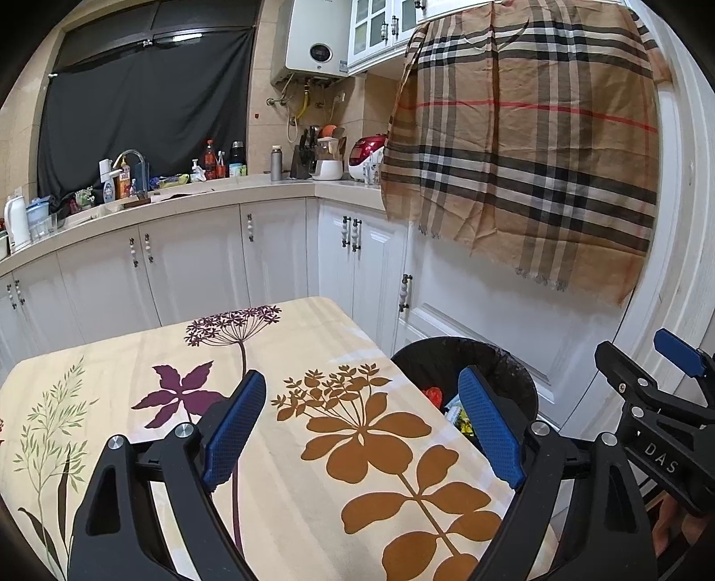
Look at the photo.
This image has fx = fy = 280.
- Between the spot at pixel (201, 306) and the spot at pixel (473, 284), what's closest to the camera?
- The spot at pixel (473, 284) sits closer.
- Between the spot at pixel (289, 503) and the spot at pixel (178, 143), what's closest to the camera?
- The spot at pixel (289, 503) sits closer.
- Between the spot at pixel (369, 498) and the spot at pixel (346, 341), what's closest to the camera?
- The spot at pixel (369, 498) sits closer.
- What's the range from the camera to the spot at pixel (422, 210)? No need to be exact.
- I'd estimate 0.62 metres.
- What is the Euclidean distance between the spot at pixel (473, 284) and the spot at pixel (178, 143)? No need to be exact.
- Straight line: 1.70 metres.
